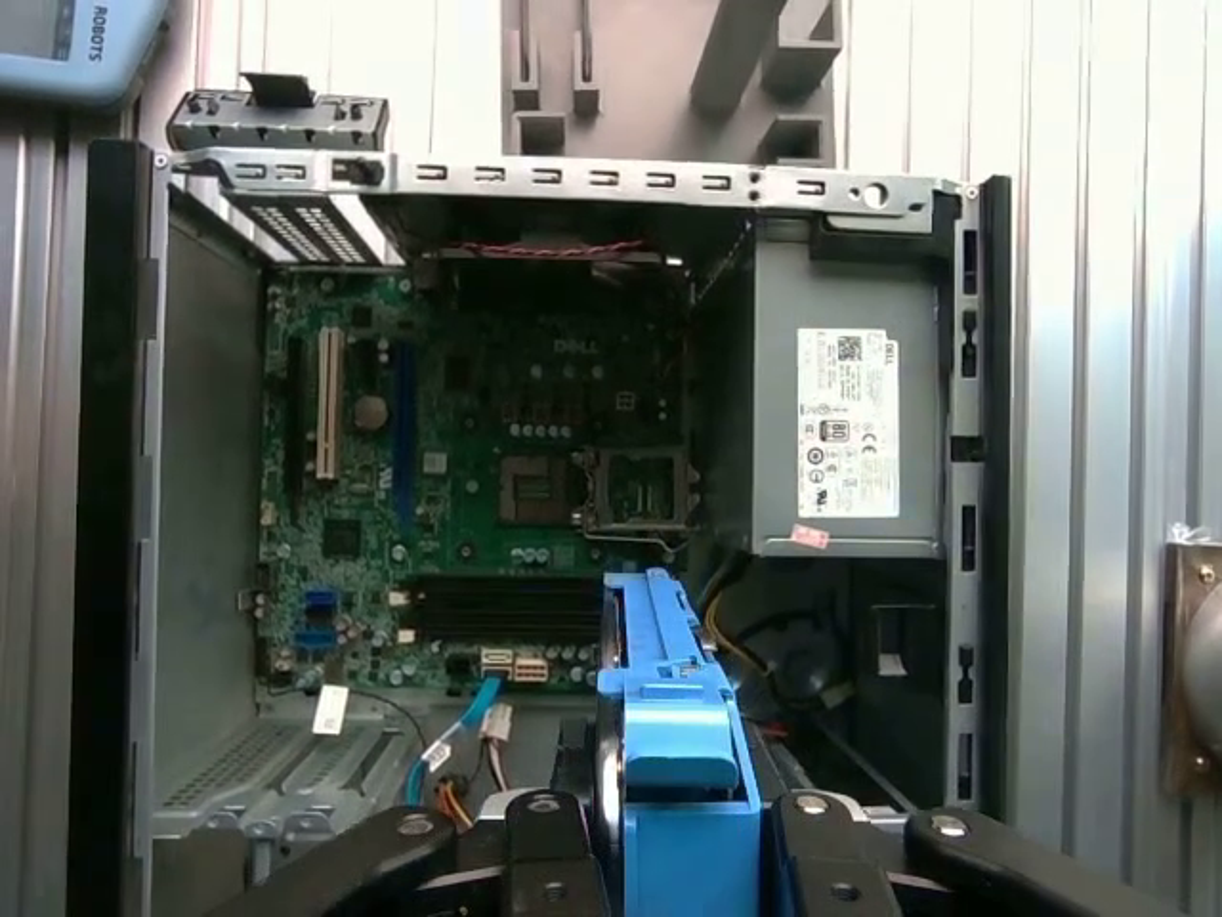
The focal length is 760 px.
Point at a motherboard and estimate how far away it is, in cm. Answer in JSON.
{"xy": [478, 434], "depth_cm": 43.9}
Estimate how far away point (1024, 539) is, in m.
0.476
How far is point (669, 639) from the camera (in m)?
0.163
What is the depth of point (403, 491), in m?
0.435
